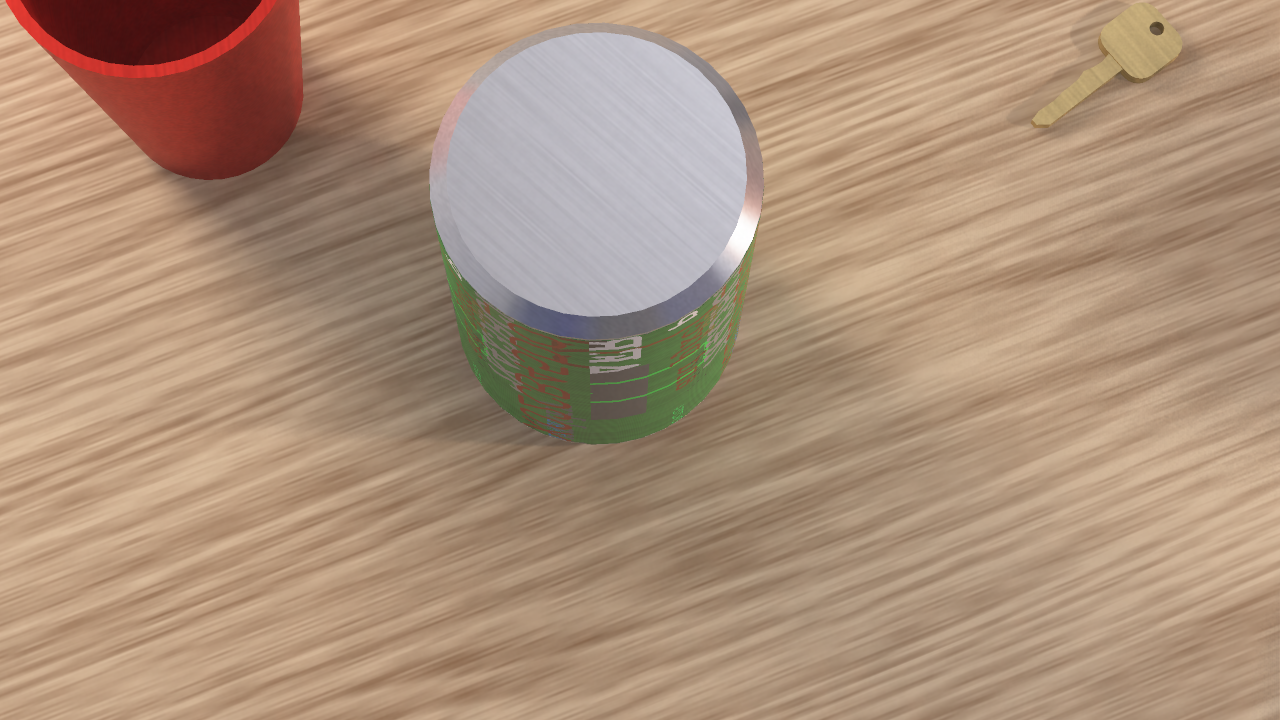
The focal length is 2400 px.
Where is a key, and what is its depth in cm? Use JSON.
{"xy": [1122, 56], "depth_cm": 65.0}
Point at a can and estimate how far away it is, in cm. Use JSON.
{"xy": [597, 228], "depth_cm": 52.3}
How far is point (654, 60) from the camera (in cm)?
53.4
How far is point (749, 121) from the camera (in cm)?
53.4
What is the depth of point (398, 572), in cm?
61.4
